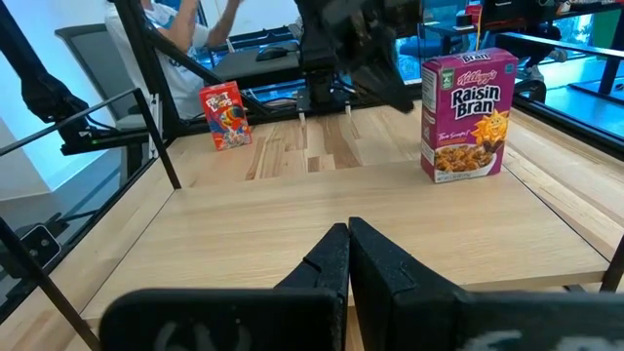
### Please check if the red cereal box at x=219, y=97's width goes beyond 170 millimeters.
no

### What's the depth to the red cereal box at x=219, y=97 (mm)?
approx. 600 millimeters

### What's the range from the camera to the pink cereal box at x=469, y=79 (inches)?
approx. 11.3 inches

